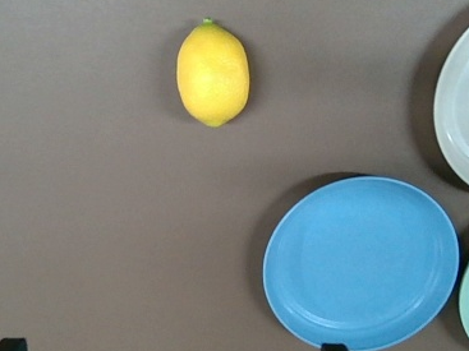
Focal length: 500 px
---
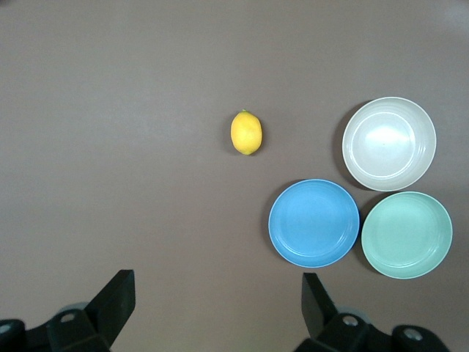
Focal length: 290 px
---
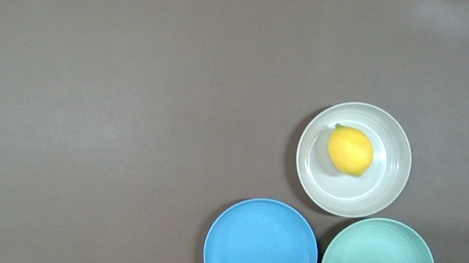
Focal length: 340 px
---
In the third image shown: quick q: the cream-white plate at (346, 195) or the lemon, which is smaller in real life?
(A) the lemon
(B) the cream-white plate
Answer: (A)
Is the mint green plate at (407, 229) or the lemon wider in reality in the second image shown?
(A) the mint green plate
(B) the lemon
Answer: (A)
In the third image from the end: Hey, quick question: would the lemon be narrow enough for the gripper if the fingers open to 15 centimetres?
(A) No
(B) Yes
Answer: (B)
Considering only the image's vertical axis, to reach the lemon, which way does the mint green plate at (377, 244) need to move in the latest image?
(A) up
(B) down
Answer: (A)
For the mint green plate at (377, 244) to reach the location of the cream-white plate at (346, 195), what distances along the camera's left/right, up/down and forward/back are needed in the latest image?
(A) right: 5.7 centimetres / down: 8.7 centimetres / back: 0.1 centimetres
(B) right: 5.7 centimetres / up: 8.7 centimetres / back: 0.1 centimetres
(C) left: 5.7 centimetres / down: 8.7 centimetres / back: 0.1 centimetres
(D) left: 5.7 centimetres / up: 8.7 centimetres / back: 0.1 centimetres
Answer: (D)
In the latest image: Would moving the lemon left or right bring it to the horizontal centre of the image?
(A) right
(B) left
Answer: (B)
